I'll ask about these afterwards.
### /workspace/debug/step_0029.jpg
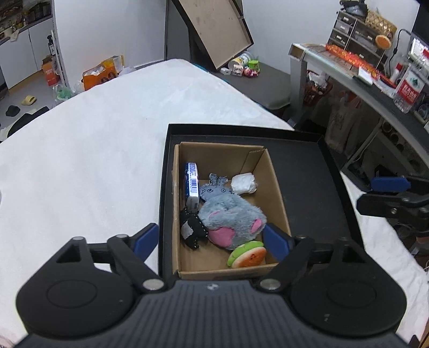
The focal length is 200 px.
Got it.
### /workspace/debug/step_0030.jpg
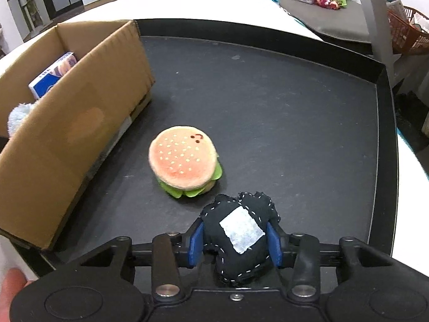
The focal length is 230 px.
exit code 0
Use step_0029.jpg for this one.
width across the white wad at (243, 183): 2 in
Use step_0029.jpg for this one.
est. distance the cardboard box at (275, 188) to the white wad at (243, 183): 3 in
